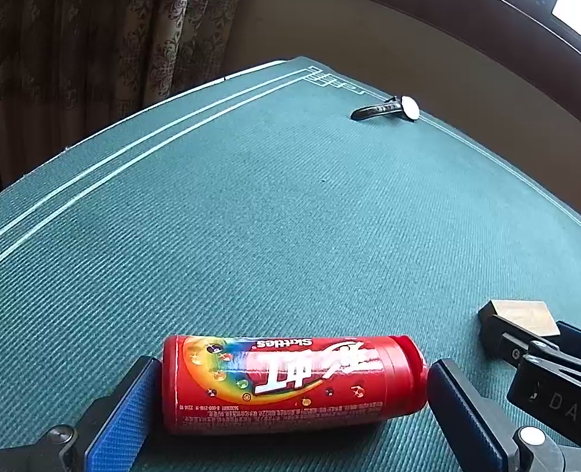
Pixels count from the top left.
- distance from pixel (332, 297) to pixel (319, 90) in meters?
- About 0.288 m apart.
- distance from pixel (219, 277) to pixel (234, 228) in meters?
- About 0.034 m apart.
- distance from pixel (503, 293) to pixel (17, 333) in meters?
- About 0.269 m apart.
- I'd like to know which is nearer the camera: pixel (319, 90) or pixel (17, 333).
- Should be pixel (17, 333).
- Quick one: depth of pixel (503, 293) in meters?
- Around 0.205 m.
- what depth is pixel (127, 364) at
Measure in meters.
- Roughly 0.113 m from the viewpoint.
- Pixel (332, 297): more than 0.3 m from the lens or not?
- nope
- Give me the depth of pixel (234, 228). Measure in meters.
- The depth is 0.181 m.
